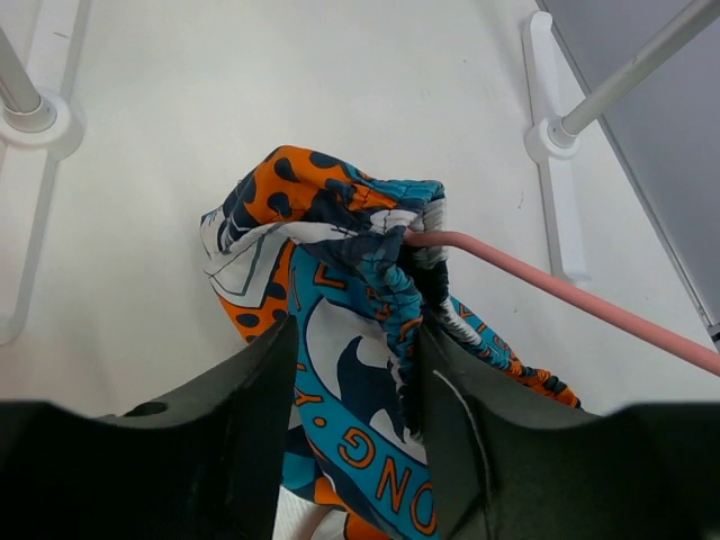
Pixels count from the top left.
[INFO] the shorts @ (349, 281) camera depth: 0.15 m.
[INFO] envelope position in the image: Can't see any envelope.
